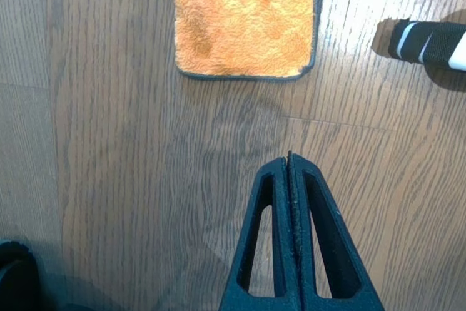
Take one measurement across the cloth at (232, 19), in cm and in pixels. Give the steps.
Real span: about 14.1 cm
Edge pixels: (175, 19), (319, 19)
Span in pixels = 319 - 175 = 144 px
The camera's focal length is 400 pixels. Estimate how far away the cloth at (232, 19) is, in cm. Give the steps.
Depth = focal length * real span / span in pixels = 400 * 14.1 / 144 = 39.2 cm
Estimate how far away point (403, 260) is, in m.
0.491
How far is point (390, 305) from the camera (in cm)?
51.5
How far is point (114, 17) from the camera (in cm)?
40.4
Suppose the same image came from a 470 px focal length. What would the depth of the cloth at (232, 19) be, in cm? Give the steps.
Depth = focal length * real span / span in pixels = 470 * 14.1 / 144 = 46.0 cm
